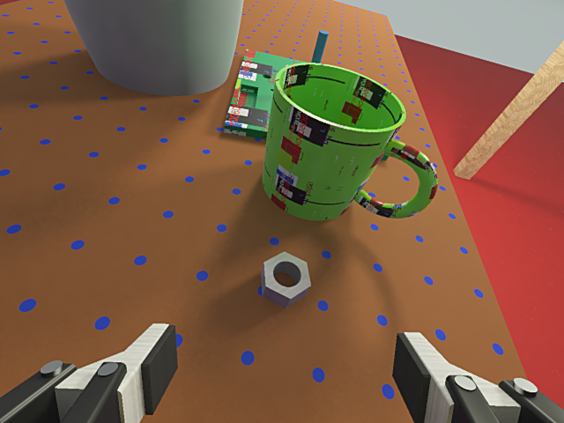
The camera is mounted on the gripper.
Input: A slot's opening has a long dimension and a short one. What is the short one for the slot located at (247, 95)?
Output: 2 cm
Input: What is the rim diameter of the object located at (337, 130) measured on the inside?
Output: 8 cm
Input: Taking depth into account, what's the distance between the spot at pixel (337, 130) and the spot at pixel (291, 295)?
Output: 9 cm
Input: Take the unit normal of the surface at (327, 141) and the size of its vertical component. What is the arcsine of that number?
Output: 1 deg
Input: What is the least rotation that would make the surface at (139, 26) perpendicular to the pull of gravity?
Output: 84 deg
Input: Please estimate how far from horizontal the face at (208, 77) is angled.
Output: 78 deg
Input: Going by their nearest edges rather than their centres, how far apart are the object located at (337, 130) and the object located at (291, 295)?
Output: 4 cm
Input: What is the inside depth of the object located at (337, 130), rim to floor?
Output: 7 cm
